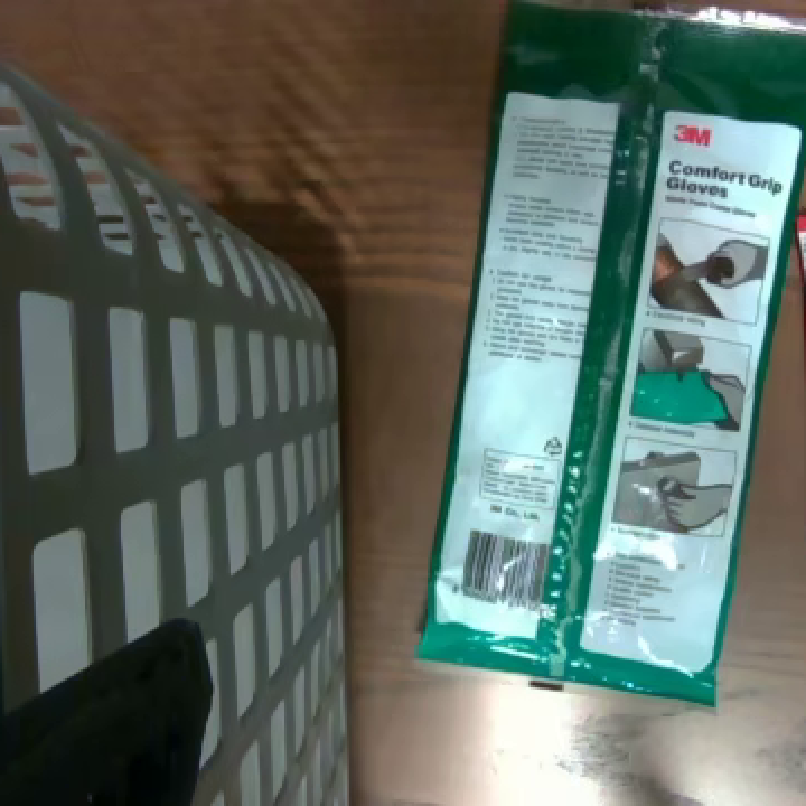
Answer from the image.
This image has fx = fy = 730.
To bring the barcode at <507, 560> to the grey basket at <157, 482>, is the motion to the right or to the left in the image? left
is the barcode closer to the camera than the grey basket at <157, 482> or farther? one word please farther
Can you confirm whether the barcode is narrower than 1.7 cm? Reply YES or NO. NO
